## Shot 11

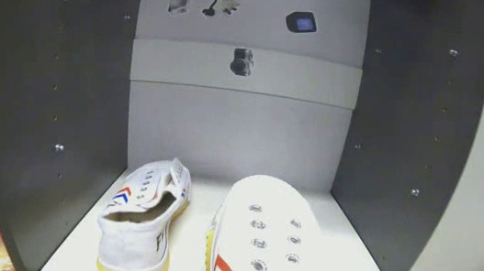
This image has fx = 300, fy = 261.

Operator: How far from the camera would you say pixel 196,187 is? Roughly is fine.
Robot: 17 inches.
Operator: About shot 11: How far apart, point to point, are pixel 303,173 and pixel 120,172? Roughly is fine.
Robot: 11 inches.
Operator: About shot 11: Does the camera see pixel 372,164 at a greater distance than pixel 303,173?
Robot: No.
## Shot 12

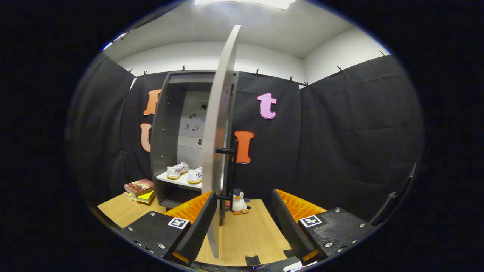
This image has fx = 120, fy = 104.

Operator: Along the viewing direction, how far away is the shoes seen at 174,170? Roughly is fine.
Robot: 21 inches.
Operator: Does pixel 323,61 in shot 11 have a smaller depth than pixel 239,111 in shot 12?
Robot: Yes.
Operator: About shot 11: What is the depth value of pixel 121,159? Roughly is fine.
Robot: 17 inches.
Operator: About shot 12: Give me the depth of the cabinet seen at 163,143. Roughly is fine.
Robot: 22 inches.
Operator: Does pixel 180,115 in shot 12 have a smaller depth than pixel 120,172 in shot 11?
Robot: No.
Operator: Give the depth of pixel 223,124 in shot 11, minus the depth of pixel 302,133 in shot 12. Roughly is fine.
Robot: -23 inches.
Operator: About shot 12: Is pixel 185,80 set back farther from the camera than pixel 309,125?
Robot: No.
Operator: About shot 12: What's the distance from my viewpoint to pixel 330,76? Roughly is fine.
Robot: 28 inches.
